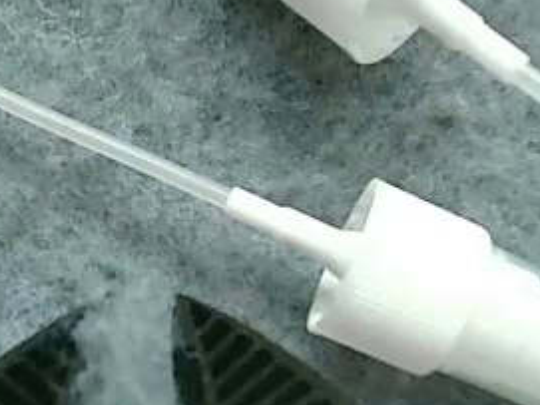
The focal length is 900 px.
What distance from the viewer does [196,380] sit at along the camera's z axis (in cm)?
11.6

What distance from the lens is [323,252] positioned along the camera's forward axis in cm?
12.2

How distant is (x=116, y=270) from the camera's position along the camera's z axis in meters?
0.137

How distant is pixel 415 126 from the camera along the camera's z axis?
0.142 meters

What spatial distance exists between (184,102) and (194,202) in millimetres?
16

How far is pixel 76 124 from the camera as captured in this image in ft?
0.454

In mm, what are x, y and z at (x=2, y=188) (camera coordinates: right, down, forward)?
(-42, -2, 137)

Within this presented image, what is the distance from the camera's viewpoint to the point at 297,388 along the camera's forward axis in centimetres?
10.9

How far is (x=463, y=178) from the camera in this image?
0.141 meters

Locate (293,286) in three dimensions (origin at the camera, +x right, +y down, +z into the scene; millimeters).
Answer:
(4, 13, 139)

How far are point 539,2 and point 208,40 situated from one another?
51mm

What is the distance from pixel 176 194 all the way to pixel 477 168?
0.046 metres

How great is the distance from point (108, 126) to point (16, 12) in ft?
0.077

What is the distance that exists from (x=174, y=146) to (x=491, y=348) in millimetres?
54

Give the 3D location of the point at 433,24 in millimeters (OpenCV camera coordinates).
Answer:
(22, -24, 124)

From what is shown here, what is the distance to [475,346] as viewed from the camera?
122 mm

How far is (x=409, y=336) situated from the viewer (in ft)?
0.397

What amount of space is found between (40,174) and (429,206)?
59 mm
